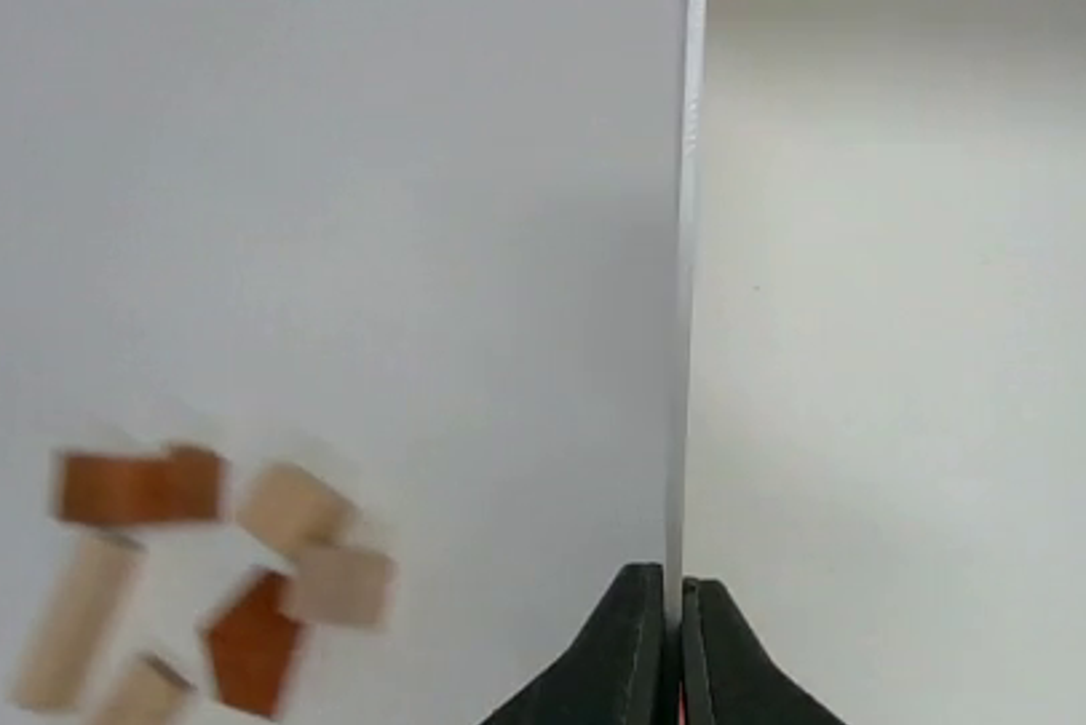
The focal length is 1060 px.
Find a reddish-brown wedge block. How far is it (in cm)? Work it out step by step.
Location: (250, 635)
Opposite edges: (229, 704), (271, 574)
Span in pixels = √((271 − 229)² + (704 − 574)²) = 137 px
Actual span ≈ 5.5 cm
Depth = focal length × actual span ÷ span in pixels = 1060 × 5.5 ÷ 137 = 42.6 cm
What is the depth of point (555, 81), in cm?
47.9
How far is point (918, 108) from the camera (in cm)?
18.8
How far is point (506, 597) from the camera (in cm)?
43.0
